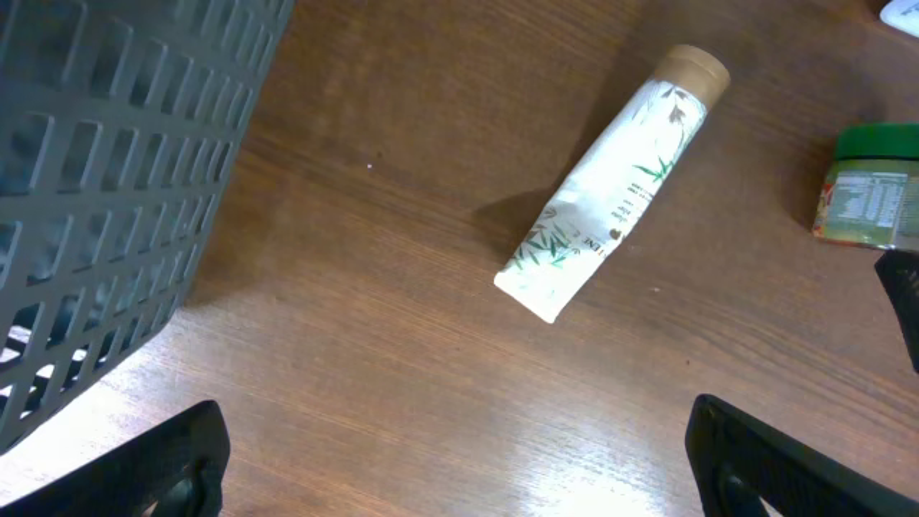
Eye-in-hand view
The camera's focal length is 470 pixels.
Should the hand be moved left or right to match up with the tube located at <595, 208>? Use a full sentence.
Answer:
With respect to the fingers, the tube located at <595, 208> is located on the right.
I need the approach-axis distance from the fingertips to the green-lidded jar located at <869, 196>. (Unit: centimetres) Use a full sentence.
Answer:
The forward distance from the fingertips along the tool axis to the green-lidded jar located at <869, 196> is 23.1 cm.
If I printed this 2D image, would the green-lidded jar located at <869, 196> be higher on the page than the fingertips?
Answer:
Yes.
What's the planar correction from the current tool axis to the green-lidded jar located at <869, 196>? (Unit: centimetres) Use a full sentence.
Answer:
The sideways and vertical offset from the gripper's axis to the green-lidded jar located at <869, 196> is 27.9 cm right and 2.7 cm down.
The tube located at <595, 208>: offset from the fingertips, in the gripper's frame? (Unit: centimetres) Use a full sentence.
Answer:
Measured from the fingertips in gripper coordinates, the tube located at <595, 208> lies 9.7 cm right, 4.3 cm down and 24.8 cm forward.
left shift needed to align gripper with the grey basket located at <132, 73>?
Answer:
Yes
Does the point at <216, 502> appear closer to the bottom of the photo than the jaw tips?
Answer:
Yes.
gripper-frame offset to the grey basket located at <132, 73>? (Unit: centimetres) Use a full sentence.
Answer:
The fingertips will meet the grey basket located at <132, 73> after a gripper-frame move of 12.6 cm left, 5.8 cm up and 12.0 cm forward.
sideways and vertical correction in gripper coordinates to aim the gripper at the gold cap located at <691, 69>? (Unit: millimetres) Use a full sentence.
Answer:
To center the gold cap located at <691, 69> on the tool axis, the gripper moves 151 mm right and 50 mm up.
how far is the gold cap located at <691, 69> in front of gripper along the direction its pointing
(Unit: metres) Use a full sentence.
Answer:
Along the tool axis, the gold cap located at <691, 69> sits beyond the tool tip by 0.257 m.
